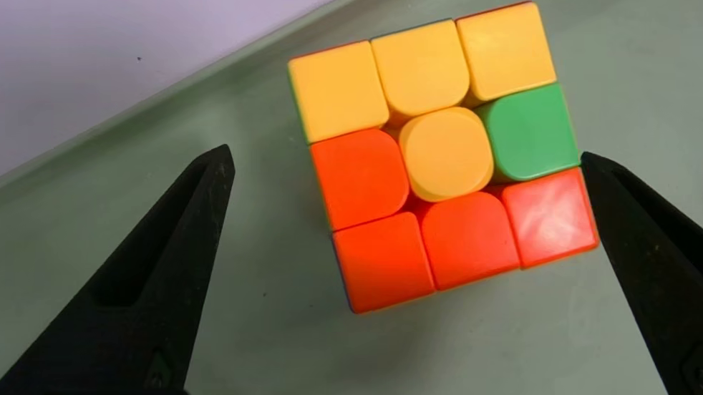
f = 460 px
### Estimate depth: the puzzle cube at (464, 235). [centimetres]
9.7 centimeters

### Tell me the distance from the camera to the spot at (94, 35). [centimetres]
15.7 centimeters

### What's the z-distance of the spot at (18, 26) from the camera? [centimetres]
15.9 centimeters

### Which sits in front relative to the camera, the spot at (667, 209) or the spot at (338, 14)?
the spot at (667, 209)

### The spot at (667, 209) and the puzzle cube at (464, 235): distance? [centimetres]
4.2 centimeters

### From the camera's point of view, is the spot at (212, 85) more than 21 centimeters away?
no

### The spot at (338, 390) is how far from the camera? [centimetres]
15.3 centimeters

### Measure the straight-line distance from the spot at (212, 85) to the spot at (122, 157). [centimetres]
3.8 centimeters

